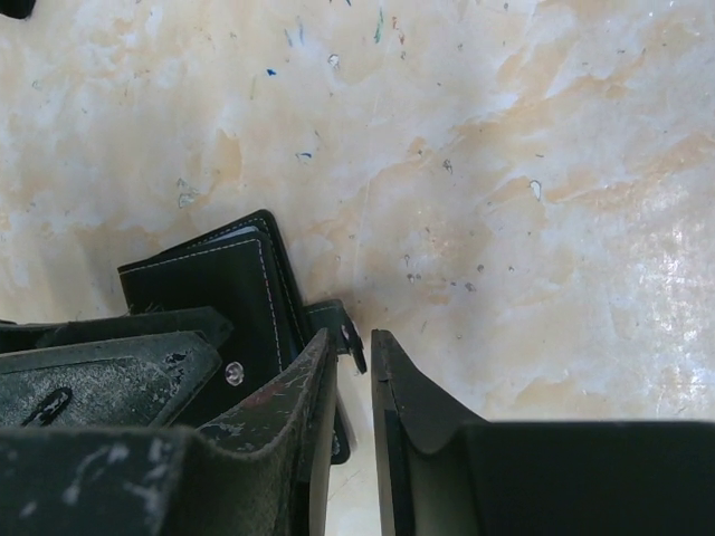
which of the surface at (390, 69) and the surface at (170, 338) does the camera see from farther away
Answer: surface at (390, 69)
